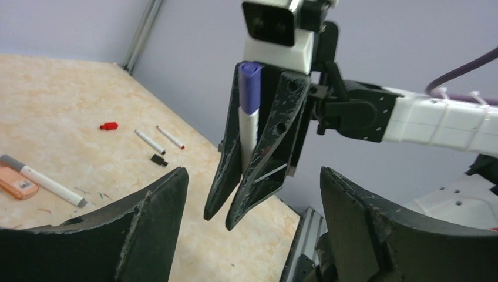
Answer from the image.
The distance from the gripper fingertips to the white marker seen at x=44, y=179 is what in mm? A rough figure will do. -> Distance is 343mm.
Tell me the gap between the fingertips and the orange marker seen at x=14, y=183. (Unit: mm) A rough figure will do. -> The gap is 341mm.
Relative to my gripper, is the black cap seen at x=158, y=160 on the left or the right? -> Left, as far as I can tell.
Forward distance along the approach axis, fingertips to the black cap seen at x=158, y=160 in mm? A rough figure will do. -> About 220mm along the axis.
